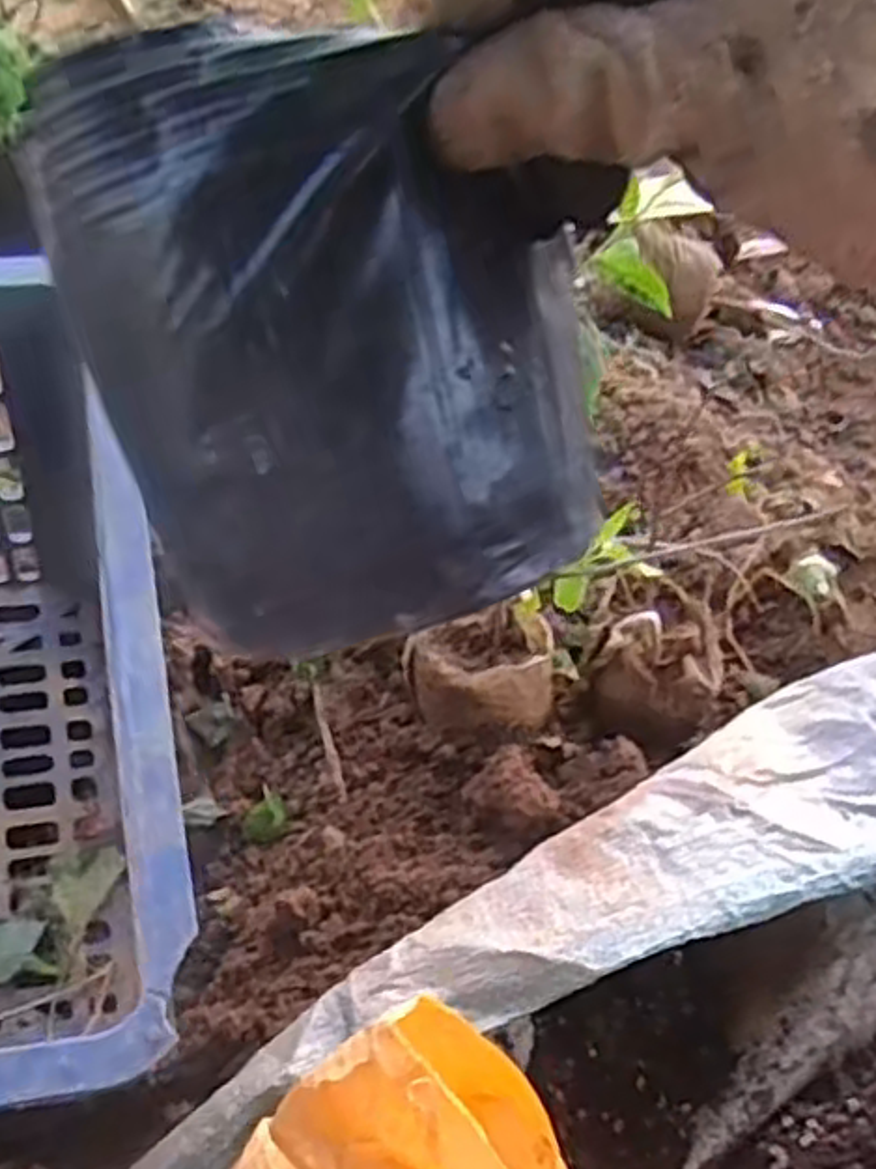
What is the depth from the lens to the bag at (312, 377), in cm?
24.0
